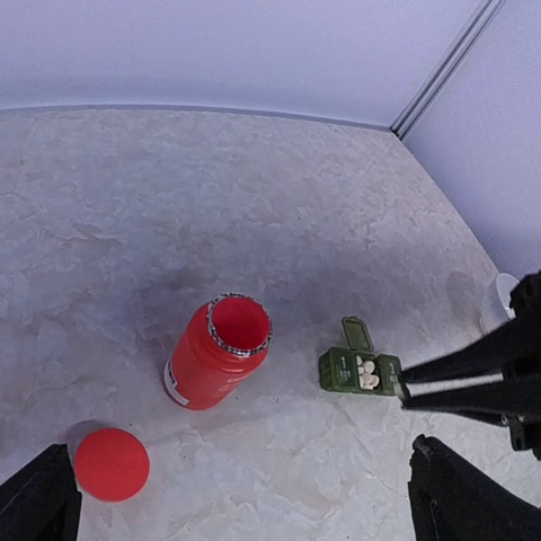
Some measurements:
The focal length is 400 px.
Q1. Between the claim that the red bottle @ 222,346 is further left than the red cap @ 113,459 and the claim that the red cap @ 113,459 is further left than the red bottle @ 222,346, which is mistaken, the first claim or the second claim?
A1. the first claim

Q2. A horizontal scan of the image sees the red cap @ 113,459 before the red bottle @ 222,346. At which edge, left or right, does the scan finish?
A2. right

